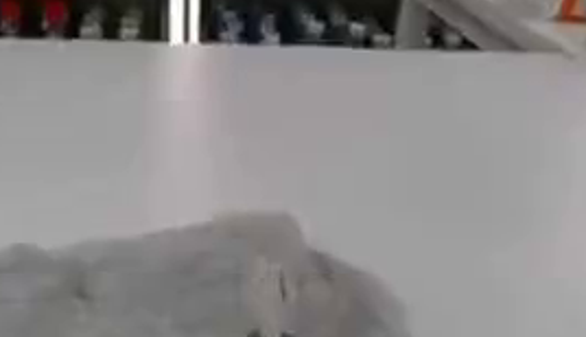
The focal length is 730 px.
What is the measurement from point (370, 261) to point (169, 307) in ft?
0.329

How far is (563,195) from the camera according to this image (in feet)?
1.345

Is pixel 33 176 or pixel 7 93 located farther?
pixel 7 93

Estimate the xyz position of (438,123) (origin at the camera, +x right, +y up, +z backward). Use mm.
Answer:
(96, 29, -491)

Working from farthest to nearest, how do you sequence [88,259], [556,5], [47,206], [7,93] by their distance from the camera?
[556,5] → [7,93] → [47,206] → [88,259]

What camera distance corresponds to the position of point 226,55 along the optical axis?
0.571m

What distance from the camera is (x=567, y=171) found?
44.1cm

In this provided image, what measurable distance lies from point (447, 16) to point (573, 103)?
49.2 centimetres

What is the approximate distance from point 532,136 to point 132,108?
262 millimetres

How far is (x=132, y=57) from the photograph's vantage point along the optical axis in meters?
0.544

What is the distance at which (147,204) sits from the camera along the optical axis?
1.166 ft

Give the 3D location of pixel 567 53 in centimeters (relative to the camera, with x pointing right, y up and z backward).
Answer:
(25.5, 10.6, -69.3)

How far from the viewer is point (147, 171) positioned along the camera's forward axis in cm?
38.7

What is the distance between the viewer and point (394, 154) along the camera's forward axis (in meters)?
0.440

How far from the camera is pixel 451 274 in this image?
0.330 metres

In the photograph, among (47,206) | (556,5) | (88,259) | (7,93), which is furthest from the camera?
(556,5)

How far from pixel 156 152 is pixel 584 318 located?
0.235 metres

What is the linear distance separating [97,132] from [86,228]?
107mm

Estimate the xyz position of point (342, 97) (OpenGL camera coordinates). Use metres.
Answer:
(0.034, 0.049, -0.516)

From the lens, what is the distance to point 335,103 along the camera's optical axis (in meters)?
0.502

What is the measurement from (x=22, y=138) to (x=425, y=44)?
914 millimetres

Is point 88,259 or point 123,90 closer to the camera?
point 88,259
